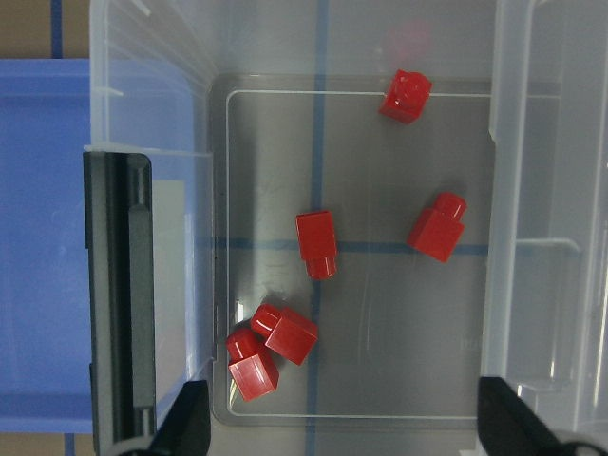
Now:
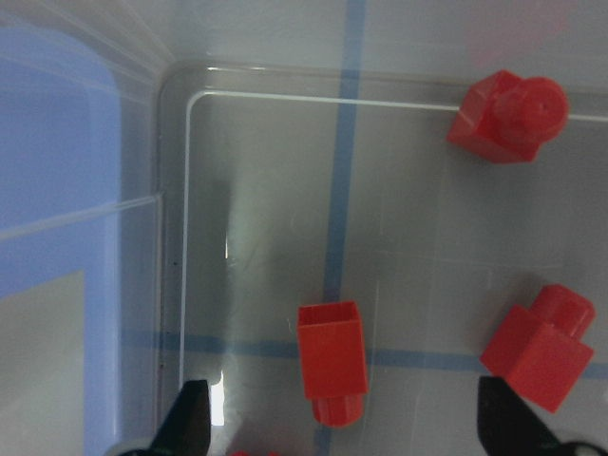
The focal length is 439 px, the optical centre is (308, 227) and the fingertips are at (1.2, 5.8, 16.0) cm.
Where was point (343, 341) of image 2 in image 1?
[321, 225]
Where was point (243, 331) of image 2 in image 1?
[264, 233]
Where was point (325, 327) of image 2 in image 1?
[311, 217]
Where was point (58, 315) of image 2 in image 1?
[173, 202]
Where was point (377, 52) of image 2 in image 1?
[334, 63]
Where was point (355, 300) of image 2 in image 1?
[329, 210]
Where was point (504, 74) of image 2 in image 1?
[401, 71]
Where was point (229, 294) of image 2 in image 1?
[255, 211]
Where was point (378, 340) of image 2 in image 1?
[344, 235]
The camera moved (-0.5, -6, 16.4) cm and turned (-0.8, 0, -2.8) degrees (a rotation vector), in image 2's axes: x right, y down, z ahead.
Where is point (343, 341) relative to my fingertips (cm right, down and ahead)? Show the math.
Same point in image 1: (321, 225)
Lens distortion: small
Corrected for the turn = (321, 225) rotated by (0.8, 0, 2.8) degrees = (321, 220)
Parallax in y = 220 - 341 = -121 px
Pixels from centre = 220 - 227 = -7 px
Depth = (focal length · move down - pixels from centre · move ahead) / parallax = (439 · (-6) - (-7) · 16.4) / (-121) = (-2634 - (-114.8)) / (-121) = -2519.2 / (-121) = 20.8 cm
Right of the camera = (x - centre x) · depth / focal length = (343 - 308) · 20.8 / 439 = 1.7 cm
Down from the camera = (y - centre y) · depth / focal length = (341 - 227) · 20.8 / 439 = 5.4 cm
Offset = (right, down, depth) - fingertips = (1.7, 5.4, 20.8) - (1.2, 5.8, 16.0) = (0.5, -0.4, 4.8) cm
Between the fingers? no
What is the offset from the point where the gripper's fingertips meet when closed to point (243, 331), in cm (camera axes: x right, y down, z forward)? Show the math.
Same point in image 1: (264, 233)
Lens distortion: small
Corrected for the turn = (264, 233) rotated by (0.8, 0, 2.8) degrees = (264, 225)
Parallax in y = 225 - 331 = -106 px
Pixels from centre = 225 - 227 = -2 px
Depth = (focal length · move down - pixels from centre · move ahead) / parallax = (439 · (-6) - (-2) · 16.4) / (-106) = (-2634 - (-32.8)) / (-106) = -2601.2 / (-106) = 24.5 cm
Right of the camera = (x - centre x) · depth / focal length = (243 - 308) · 24.5 / 439 = -3.6 cm
Down from the camera = (y - centre y) · depth / focal length = (331 - 227) · 24.5 / 439 = 5.8 cm
Offset = (right, down, depth) - fingertips = (-3.6, 5.8, 24.5) - (1.2, 5.8, 16.0) = (-4.8, 0.0, 8.5) cm
Between the fingers? no
